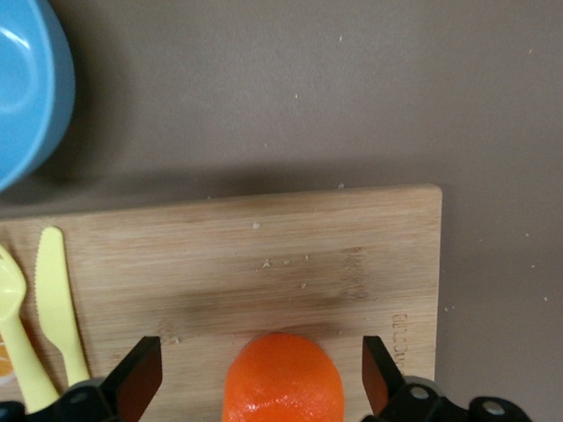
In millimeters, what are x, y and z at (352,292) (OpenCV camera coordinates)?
(44, 50, 219)

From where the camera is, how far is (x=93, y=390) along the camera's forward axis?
0.354 ft

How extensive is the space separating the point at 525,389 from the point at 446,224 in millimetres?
155

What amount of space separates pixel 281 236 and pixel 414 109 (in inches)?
4.48

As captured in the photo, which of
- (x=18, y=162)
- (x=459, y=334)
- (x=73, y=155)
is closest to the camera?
(x=18, y=162)

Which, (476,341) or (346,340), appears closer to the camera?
(346,340)

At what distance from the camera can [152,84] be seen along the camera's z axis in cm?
19.8

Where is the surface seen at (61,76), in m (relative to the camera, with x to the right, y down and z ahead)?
(-0.099, -0.061, 0.150)

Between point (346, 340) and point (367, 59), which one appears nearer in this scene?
point (367, 59)

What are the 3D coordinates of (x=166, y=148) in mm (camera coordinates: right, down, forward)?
(-72, -41, 207)

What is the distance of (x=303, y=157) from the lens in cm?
21.3

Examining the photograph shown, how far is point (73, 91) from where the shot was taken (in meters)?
0.164

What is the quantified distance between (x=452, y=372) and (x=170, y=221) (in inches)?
9.18

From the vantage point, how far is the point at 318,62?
0.201 meters

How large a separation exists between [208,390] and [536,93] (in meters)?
0.287

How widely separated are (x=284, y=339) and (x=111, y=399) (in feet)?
0.375

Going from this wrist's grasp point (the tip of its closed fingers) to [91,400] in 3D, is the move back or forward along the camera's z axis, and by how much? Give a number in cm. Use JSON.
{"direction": "back", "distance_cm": 6.2}

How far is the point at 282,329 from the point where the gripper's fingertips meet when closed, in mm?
60

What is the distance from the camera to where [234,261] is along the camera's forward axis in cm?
21.0

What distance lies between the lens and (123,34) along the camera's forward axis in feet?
0.625

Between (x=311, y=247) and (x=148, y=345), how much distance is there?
0.352ft

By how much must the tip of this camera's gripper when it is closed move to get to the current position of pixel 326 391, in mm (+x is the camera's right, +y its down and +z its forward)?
(33, 33, 19)

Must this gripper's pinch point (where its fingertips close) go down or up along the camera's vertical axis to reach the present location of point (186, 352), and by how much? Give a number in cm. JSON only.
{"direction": "down", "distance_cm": 2.8}

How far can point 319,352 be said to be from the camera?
8.08 inches

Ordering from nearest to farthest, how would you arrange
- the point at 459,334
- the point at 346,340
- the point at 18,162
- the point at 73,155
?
the point at 18,162 < the point at 73,155 < the point at 346,340 < the point at 459,334

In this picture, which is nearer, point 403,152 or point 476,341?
point 403,152

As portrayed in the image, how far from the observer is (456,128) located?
0.703ft
